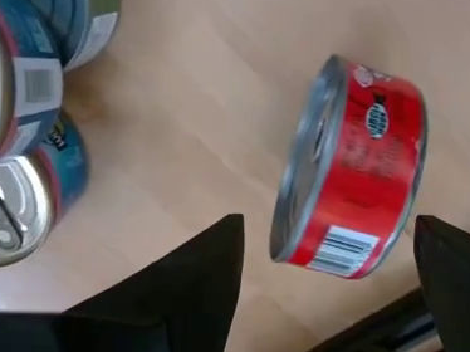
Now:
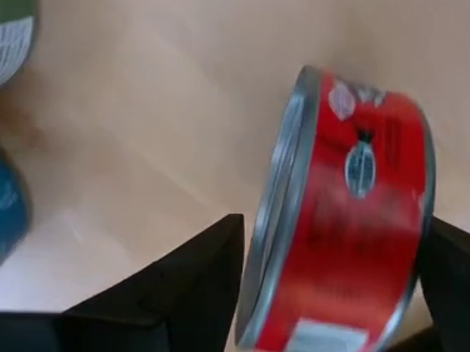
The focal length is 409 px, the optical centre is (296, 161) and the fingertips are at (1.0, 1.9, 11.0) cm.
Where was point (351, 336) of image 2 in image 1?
[366, 238]
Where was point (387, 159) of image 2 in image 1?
[395, 115]
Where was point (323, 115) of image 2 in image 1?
[351, 83]
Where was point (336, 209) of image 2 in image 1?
[361, 145]
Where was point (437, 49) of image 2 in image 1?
[431, 49]
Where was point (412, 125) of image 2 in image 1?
[414, 94]
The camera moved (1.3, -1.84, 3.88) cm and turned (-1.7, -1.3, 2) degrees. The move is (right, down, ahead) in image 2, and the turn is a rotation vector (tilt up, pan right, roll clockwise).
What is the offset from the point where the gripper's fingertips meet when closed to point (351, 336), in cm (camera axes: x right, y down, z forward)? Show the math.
In image 1: (366, 238)
Lens distortion: small
Without the rotation = (366, 238) rotated by (1.7, 1.3, -2) degrees = (378, 223)
Shift in y = 223 - 336 = -113 px
Pixels from centre = 223 - 161 = 62 px
Depth = (focal length × move down - pixels from centre × move ahead) / shift = (409 × (-1.84) - 62 × 3.88) / (-113) = (-752.56 - 240.56) / (-113) = -993.12 / (-113) = 8.8 cm
Right of the camera = (x - centre x) × depth / focal length = (351 - 296) × 8.8 / 409 = 1.2 cm
Down from the camera = (y - centre y) × depth / focal length = (336 - 161) × 8.8 / 409 = 3.8 cm
Offset = (right, down, depth) - fingertips = (1.2, 3.8, 8.8) - (1.0, 1.9, 11.0) = (0.2, 1.9, -2.2) cm
Between the fingers? maybe
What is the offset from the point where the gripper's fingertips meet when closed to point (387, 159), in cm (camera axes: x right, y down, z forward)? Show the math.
In image 1: (395, 115)
Lens distortion: small
Without the rotation = (395, 115) rotated by (1.7, 1.3, -2) degrees = (403, 99)
Shift in y = 99 - 159 = -60 px
Pixels from centre = 99 - 161 = -62 px
Depth = (focal length × move down - pixels from centre × move ahead) / shift = (409 × (-1.84) - (-62) × 3.88) / (-60) = (-752.56 - (-240.56)) / (-60) = -512 / (-60) = 8.5 cm
Right of the camera = (x - centre x) × depth / focal length = (387 - 296) × 8.5 / 409 = 1.9 cm
Down from the camera = (y - centre y) × depth / focal length = (159 - 161) × 8.5 / 409 = 0.0 cm
Offset = (right, down, depth) - fingertips = (1.9, 0.0, 8.5) - (1.0, 1.9, 11.0) = (0.9, -1.9, -2.5) cm
Between the fingers? no
